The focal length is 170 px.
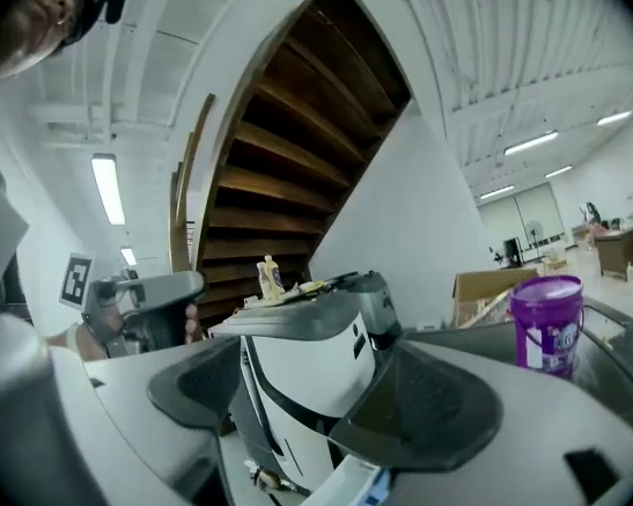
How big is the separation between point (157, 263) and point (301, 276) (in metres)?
4.387

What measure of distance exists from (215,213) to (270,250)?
0.643m

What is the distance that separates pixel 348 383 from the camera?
519 mm

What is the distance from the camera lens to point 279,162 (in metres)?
1.092

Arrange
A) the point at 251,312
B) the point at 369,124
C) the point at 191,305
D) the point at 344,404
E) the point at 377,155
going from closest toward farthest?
the point at 191,305 < the point at 344,404 < the point at 251,312 < the point at 369,124 < the point at 377,155

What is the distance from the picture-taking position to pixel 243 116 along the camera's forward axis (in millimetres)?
819

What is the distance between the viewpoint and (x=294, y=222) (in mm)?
1602

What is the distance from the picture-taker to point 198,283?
0.179 meters

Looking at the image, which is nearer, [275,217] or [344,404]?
[344,404]

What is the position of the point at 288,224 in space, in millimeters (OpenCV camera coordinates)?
(-249, -260, 1545)

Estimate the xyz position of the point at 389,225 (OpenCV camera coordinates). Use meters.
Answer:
(0.693, -0.267, 1.581)

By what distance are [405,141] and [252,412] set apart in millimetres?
2209

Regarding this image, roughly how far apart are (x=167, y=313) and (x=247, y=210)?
123.6cm

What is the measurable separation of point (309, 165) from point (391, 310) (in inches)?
50.31

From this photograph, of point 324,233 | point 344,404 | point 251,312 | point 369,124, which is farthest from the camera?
point 324,233

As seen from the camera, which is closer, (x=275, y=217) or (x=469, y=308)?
(x=469, y=308)

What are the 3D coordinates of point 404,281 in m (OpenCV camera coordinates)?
(0.847, 0.276, 1.561)

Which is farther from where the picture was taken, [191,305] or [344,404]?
[344,404]

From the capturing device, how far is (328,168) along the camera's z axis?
1398 millimetres

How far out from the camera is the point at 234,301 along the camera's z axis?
1.762 m

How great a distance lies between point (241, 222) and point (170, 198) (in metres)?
0.794

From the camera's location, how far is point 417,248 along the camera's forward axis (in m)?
1.477

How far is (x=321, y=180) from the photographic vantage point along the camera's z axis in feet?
4.671
